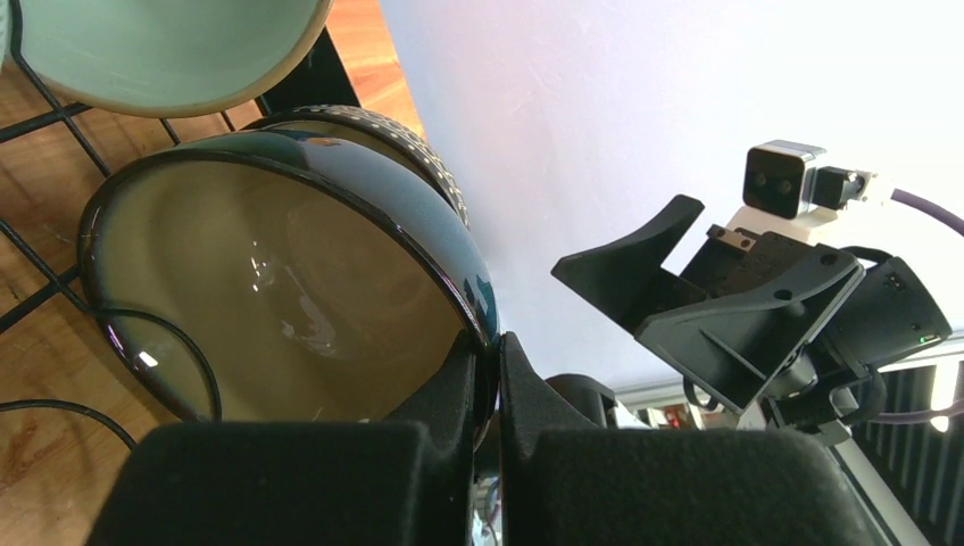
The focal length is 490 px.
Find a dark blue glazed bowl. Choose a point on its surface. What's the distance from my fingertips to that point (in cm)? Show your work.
Where the fingertips would meet: pixel (488, 339), depth ~ 14.9 cm
Dark blue glazed bowl: pixel (266, 236), depth ~ 16.2 cm
Forward = object depth - fingertip depth = 16.2 - 14.9 = 1.3 cm
Right of the fingertips ~ -7.4 cm
Down from the fingertips ~ -3.2 cm
Straight-line distance = sqrt(forward**2 + right**2 + down**2) = sqrt(1.3**2 + (-7.4)**2 + (-3.2)**2) = 8.2 cm
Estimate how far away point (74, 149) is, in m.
0.17
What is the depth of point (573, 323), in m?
0.77
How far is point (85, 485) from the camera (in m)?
0.15
